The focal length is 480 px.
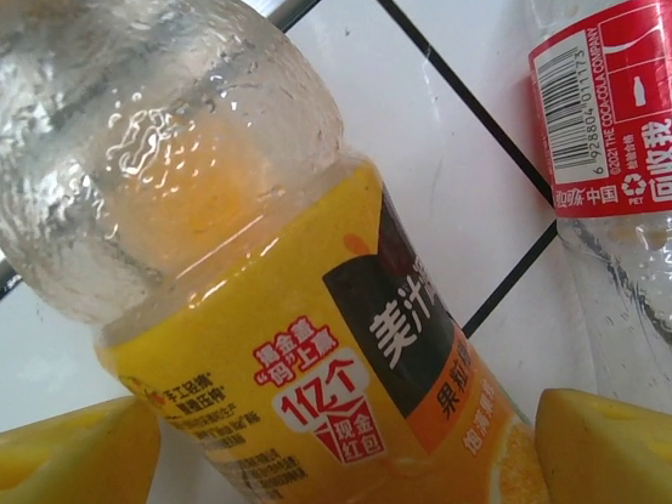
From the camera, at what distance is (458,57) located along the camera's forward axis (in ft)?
0.463

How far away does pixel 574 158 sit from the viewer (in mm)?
117

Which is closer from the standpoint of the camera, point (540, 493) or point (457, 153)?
point (540, 493)

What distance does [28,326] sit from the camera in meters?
0.116

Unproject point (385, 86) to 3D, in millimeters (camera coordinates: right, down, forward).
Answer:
(14, -47, 136)

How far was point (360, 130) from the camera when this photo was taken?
13.5 centimetres

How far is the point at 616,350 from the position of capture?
0.522 feet

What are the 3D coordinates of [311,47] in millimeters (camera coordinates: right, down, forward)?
(-7, -56, 130)

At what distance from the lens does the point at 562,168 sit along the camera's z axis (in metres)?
0.122

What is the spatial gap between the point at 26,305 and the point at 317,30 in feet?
0.339

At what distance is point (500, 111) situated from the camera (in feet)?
0.476

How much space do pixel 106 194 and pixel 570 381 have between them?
14.9 centimetres

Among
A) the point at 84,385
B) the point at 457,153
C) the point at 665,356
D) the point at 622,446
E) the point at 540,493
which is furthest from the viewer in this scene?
the point at 665,356

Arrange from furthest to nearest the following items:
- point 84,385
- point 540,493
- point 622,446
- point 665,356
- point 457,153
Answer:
point 665,356 > point 457,153 > point 84,385 > point 540,493 > point 622,446

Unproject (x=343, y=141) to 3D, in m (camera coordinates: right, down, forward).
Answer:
(0.002, -0.031, 0.133)

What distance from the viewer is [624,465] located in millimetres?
66

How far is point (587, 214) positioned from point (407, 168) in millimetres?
49

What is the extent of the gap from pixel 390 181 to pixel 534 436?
7.5 centimetres

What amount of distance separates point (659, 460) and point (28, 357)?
13.0 centimetres

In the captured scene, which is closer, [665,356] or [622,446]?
[622,446]

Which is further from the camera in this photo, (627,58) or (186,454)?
(186,454)

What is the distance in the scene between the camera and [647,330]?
16.1 cm
